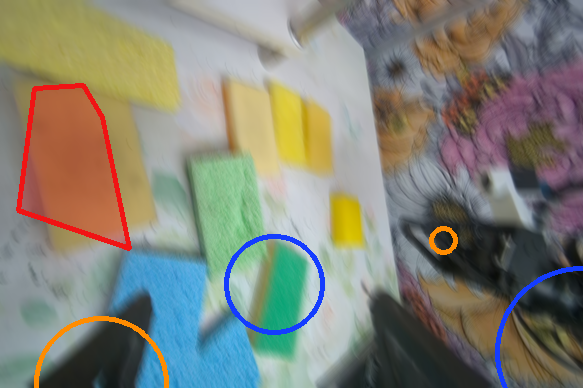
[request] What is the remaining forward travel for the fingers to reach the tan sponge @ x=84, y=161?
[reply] 99 millimeters.
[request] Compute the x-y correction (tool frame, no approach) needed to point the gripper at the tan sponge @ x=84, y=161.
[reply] 132 millimeters to the left / 17 millimeters up.
